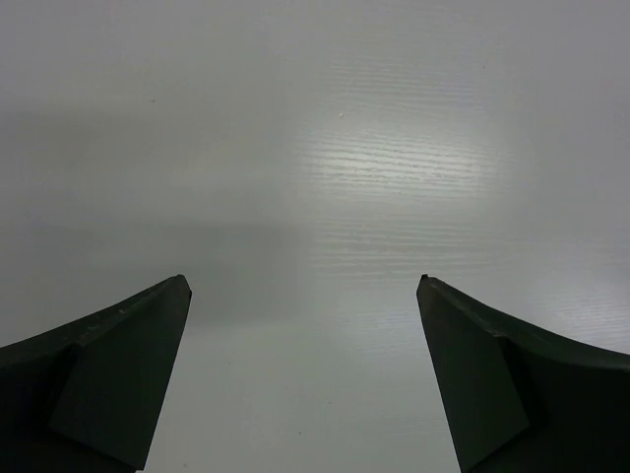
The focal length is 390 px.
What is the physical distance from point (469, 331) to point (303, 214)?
0.572ft

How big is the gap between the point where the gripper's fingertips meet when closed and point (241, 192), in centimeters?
12.0

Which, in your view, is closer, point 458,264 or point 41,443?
point 41,443

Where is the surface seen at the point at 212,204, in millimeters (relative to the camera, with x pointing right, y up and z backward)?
(-69, 21, -249)

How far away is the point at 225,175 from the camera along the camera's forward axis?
0.811 feet

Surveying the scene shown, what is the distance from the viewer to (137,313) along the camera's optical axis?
107mm

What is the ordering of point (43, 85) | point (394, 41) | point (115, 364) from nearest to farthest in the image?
point (115, 364) < point (43, 85) < point (394, 41)

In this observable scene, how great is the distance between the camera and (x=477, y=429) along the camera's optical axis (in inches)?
3.72

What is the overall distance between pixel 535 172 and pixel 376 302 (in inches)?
6.03

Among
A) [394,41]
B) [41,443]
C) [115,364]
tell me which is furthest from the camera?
[394,41]

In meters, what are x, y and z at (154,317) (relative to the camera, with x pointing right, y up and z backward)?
(-0.050, -0.025, -0.118)

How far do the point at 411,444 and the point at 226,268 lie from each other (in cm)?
21.1

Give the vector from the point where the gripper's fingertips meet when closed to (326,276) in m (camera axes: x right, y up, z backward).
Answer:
(0.012, -0.009, -0.123)

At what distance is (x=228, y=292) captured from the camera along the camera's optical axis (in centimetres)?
26.2

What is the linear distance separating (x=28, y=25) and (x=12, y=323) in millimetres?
177

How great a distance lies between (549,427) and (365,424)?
263 millimetres

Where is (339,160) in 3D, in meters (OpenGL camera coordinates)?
(0.014, 0.051, -0.258)

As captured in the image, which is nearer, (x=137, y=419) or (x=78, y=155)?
(x=137, y=419)

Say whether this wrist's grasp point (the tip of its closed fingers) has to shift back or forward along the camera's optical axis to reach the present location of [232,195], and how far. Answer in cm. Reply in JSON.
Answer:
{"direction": "forward", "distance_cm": 10.1}

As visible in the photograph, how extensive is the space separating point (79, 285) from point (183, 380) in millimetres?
94

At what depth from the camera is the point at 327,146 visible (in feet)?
0.837

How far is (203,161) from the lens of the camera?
0.243 meters

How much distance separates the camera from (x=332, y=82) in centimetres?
24.8

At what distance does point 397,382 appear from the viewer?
0.300m

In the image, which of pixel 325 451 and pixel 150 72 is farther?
pixel 325 451

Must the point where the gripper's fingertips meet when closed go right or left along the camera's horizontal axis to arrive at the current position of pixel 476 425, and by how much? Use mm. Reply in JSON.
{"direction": "right", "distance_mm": 46}

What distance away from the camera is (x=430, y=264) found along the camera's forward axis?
0.936 ft
